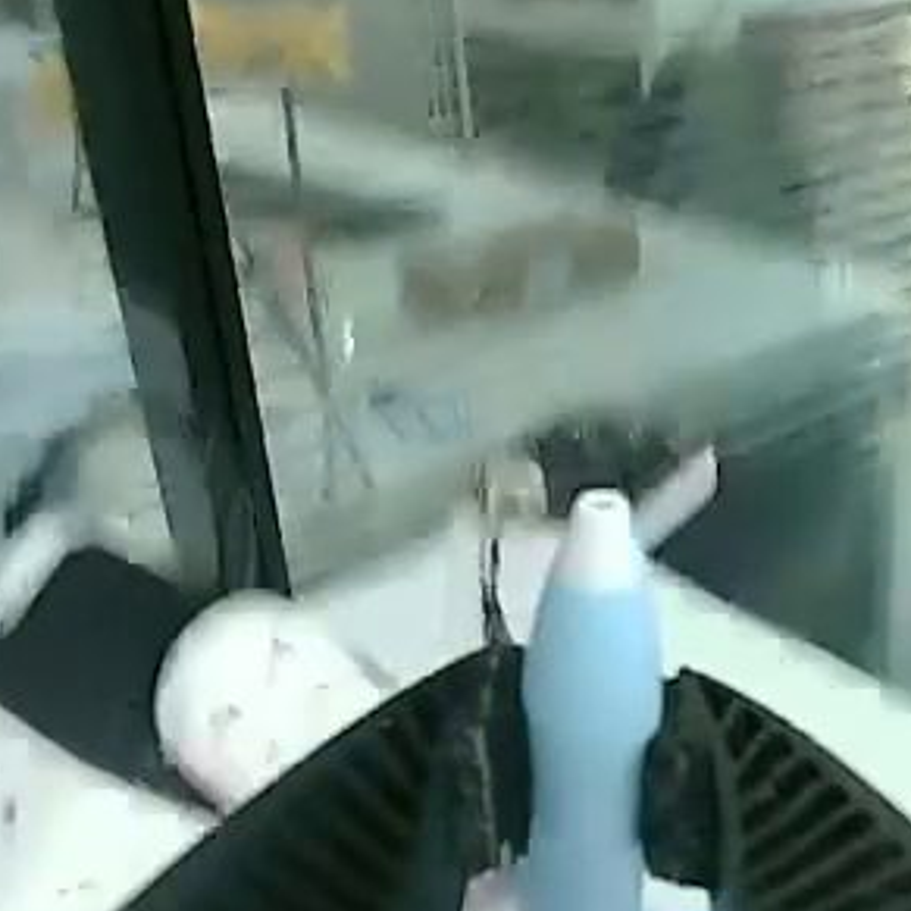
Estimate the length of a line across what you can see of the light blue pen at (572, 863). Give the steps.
Actual size ≈ 1.1 cm
Edge pixels: (523, 862), (642, 866)
Size in pixels = √((642 - 523)² + (866 - 862)²) = 119 px
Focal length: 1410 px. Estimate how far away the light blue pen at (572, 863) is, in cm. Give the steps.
Depth = focal length × actual size / size in pixels = 1410 × 1.1 / 119 = 13.0 cm
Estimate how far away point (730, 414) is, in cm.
110.3
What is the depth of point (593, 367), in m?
0.997
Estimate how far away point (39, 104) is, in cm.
68.5
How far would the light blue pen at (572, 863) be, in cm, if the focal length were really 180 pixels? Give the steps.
Depth = focal length × actual size / size in pixels = 180 × 1.1 / 119 = 1.7 cm
